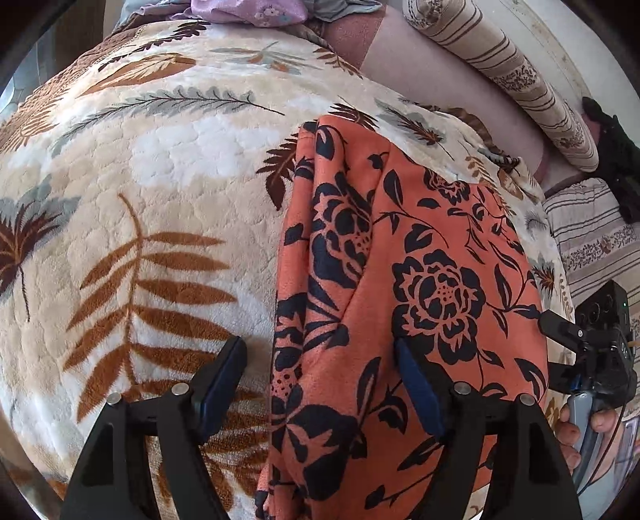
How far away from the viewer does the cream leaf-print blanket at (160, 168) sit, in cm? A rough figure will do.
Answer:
14
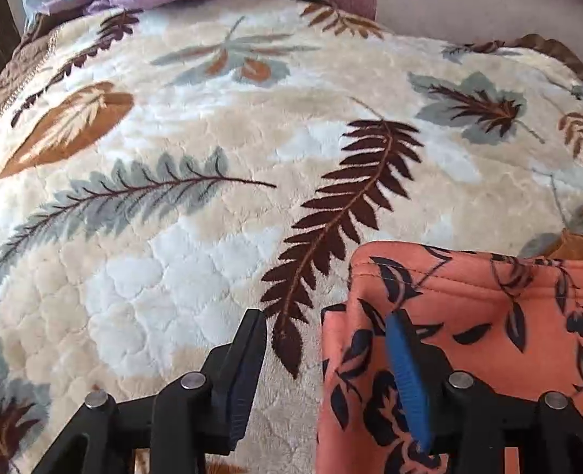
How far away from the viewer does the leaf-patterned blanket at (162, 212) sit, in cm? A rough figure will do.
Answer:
21
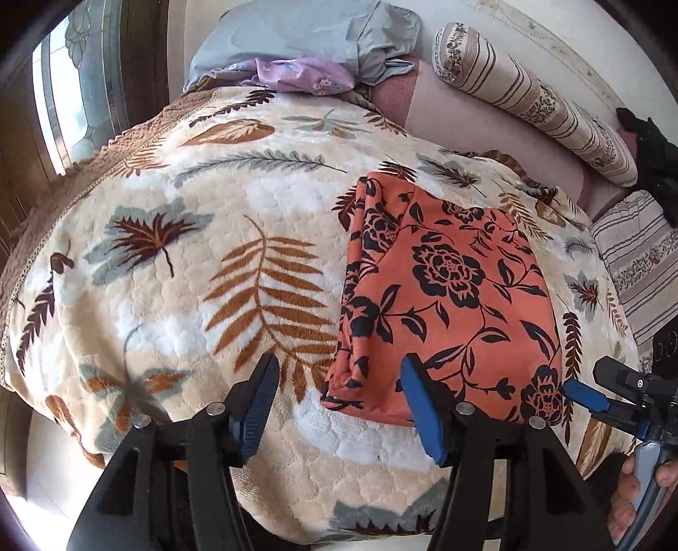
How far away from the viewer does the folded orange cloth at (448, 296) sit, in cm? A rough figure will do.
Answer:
20
